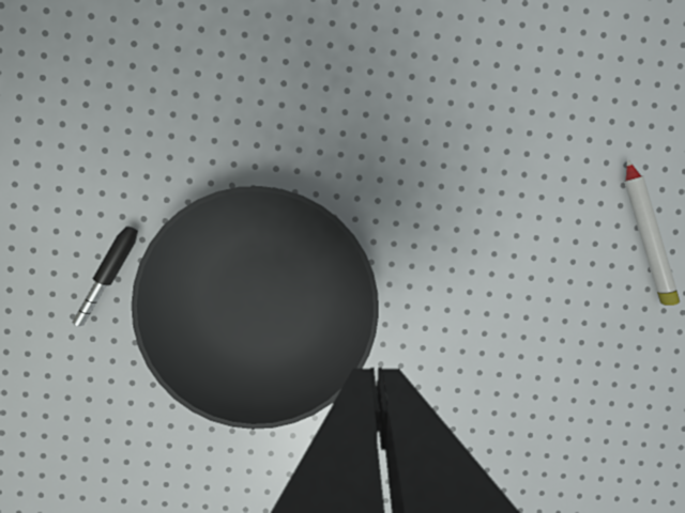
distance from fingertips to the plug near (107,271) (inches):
7
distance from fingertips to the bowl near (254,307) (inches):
4
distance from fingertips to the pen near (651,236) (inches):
8
